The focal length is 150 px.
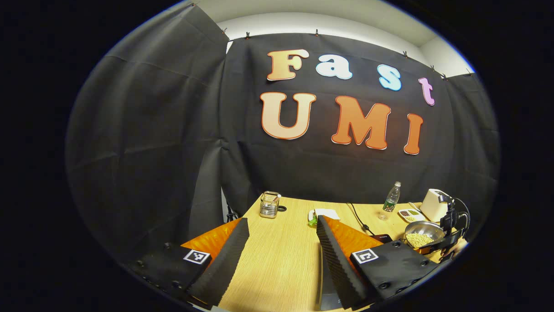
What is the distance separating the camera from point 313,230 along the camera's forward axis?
1.660ft

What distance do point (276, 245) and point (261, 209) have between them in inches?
8.23

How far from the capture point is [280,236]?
0.46m

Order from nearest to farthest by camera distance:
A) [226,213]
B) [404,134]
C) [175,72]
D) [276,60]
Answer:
[175,72] → [404,134] → [276,60] → [226,213]

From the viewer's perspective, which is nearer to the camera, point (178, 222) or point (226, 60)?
point (178, 222)

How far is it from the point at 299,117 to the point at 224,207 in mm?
921

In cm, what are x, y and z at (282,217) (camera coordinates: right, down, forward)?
(2.1, 31.1, 59.7)

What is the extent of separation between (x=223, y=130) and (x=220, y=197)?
1.775 feet

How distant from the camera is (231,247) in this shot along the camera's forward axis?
0.277 feet

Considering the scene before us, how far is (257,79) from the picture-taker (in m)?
0.87

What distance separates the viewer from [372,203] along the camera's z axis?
76.8cm

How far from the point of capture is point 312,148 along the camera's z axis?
827 mm

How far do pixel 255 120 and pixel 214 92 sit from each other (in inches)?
14.54

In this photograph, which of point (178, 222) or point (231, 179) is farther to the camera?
point (231, 179)

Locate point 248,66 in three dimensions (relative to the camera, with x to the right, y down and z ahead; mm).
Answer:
(-215, -739, 867)

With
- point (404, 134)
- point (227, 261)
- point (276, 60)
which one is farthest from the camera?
point (276, 60)

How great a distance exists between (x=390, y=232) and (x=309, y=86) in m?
0.99

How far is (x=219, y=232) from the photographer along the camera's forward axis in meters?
0.10

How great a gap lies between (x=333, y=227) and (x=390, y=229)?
2.082 ft

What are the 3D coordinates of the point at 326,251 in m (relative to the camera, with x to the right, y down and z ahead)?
(0.040, 0.088, 0.090)

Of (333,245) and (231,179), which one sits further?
(231,179)

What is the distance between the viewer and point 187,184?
0.67 metres

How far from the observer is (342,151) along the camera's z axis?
0.79 metres
